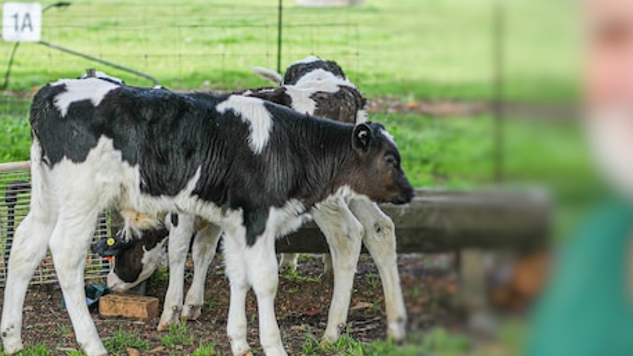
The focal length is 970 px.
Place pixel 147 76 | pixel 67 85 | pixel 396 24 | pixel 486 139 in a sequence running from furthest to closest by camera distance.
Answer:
pixel 147 76 > pixel 67 85 > pixel 396 24 > pixel 486 139

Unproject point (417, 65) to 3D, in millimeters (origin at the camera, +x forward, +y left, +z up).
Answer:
(4264, -437, 487)

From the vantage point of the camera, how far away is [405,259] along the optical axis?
24.2ft

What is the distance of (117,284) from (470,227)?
808cm

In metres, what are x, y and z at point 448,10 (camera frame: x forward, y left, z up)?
(2.75, -0.37, 0.47)

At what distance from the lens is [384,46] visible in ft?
23.3

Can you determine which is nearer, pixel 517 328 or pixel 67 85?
pixel 517 328

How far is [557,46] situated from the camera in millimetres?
2027

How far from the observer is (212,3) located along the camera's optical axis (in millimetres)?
7367

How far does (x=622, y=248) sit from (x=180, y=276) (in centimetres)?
816

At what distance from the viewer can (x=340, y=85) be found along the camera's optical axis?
10.9 metres

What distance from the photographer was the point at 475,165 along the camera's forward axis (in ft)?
8.35

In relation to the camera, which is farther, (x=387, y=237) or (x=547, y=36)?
(x=387, y=237)

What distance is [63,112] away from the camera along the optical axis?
325 inches

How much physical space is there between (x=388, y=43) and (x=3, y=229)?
5663 millimetres

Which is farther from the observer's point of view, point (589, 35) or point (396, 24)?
point (396, 24)

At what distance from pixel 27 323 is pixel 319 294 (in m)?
3.15

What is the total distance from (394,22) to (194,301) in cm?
559

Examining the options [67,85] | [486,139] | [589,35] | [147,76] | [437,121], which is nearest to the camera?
[589,35]

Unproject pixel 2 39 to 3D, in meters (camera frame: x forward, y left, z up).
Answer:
(8.87, 2.91, 1.28)

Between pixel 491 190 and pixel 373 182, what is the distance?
6059 millimetres

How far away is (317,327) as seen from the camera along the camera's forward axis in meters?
9.56

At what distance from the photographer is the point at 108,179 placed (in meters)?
8.35
